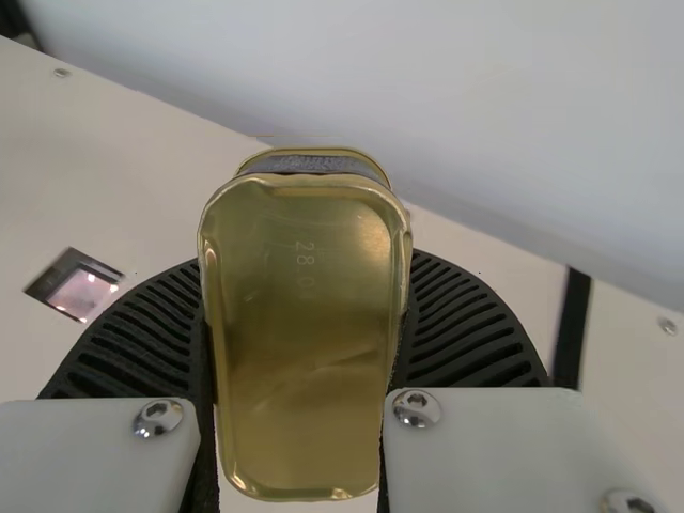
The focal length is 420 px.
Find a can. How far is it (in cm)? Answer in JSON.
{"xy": [305, 235], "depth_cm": 8.9}
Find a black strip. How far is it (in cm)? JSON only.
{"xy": [578, 285], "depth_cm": 39.0}
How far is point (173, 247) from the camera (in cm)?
38.1
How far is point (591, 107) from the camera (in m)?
0.33
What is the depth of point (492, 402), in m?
0.06
